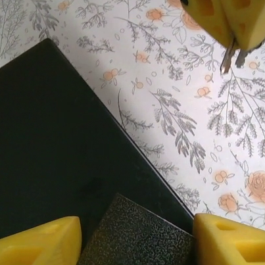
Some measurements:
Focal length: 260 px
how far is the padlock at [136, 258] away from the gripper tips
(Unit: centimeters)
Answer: 1.1 centimeters
